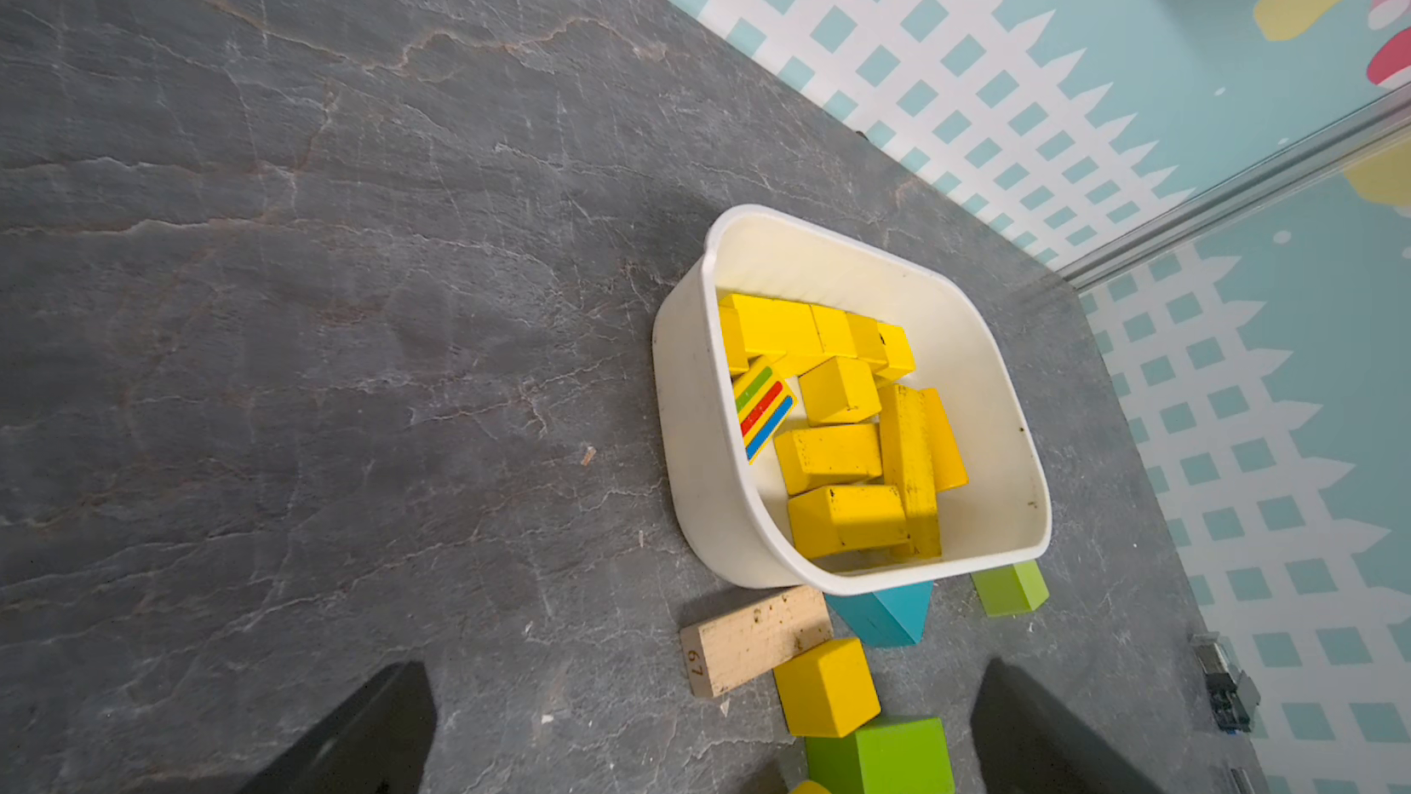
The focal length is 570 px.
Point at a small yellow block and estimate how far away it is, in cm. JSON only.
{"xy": [828, 693], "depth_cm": 23.1}
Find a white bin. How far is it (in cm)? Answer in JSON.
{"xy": [771, 256], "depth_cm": 29.5}
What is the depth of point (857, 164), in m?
0.500
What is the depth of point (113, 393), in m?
0.158
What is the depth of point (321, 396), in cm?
18.8
